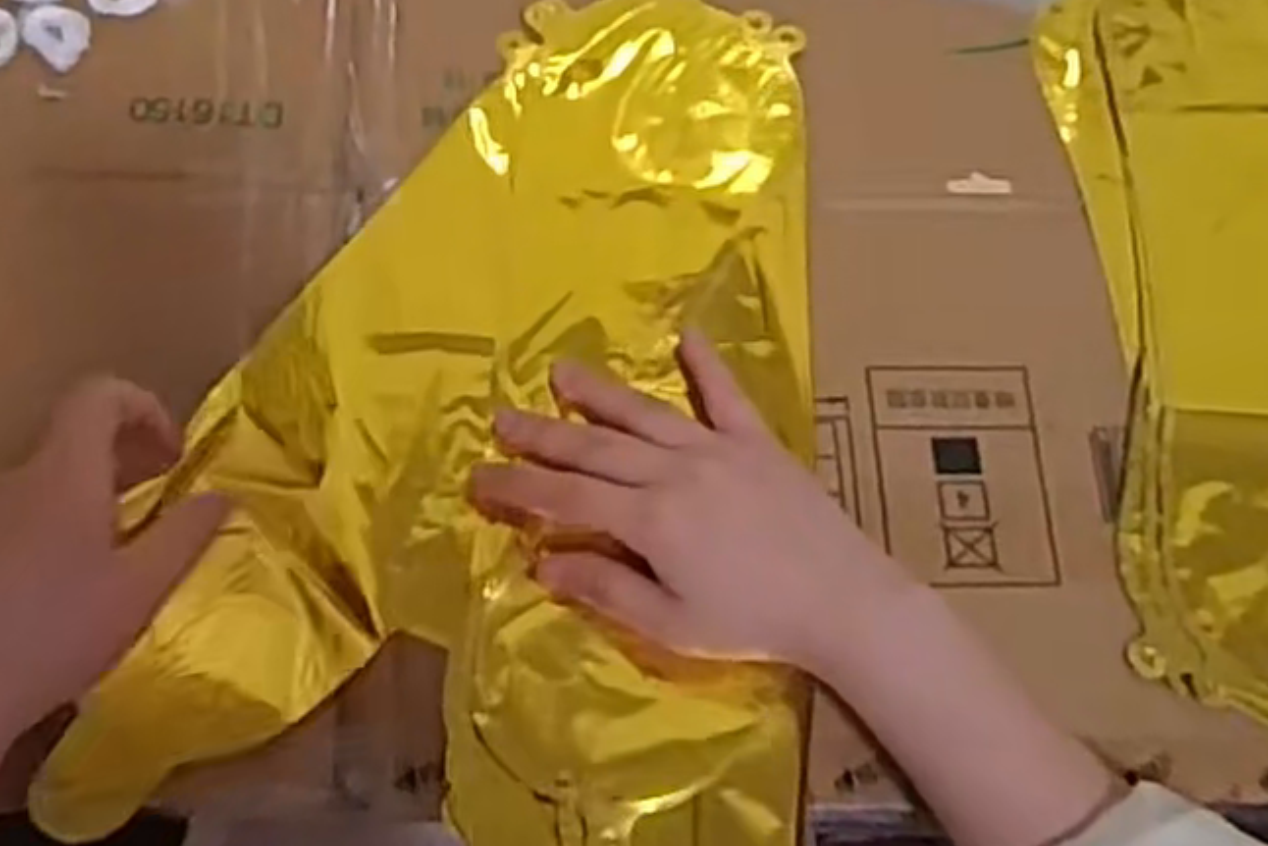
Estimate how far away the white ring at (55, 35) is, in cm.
56.2
